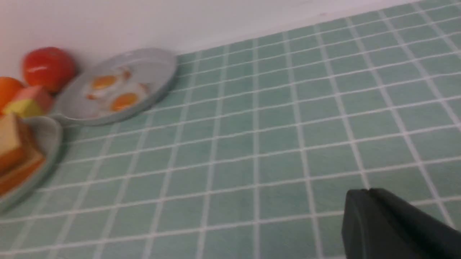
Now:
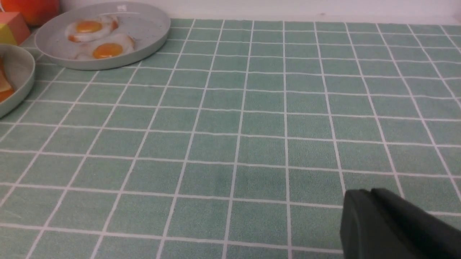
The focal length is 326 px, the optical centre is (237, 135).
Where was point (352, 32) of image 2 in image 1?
[355, 25]
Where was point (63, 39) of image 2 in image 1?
[83, 99]
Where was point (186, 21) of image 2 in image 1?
[191, 55]
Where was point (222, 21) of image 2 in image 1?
[224, 46]
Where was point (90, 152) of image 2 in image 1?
[120, 202]
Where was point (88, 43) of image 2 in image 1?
[105, 98]
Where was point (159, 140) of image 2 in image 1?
[180, 177]
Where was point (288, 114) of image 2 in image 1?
[301, 125]
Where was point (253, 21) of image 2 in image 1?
[254, 38]
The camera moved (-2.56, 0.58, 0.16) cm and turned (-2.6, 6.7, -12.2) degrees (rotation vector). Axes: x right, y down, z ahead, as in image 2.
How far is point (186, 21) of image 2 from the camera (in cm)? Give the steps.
Match in image 1: (191, 55)
Lens distortion: small
Corrected for the turn = (191, 55) rotated by (2.6, -6.7, 12.2) degrees = (171, 25)
Parallax in x = 171 - 186 = -15 px
Pixels from centre = 171 - 237 = -66 px
Depth = (focal length * move right - pixels from centre * move ahead) / parallax = (326 * (-2.56) - (-66) * 0.16) / (-15) = (-834.56 - (-10.56)) / (-15) = -824 / (-15) = 54.9 cm
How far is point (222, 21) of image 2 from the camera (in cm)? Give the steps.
Match in image 1: (224, 46)
Lens distortion: small
Corrected for the turn = (224, 46) rotated by (2.6, -6.7, 12.2) degrees = (207, 24)
Parallax in x = 207 - 222 = -15 px
Pixels from centre = 207 - 237 = -30 px
Depth = (focal length * move right - pixels from centre * move ahead) / parallax = (326 * (-2.56) - (-30) * 0.16) / (-15) = (-834.56 - (-4.8)) / (-15) = -829.76 / (-15) = 55.3 cm
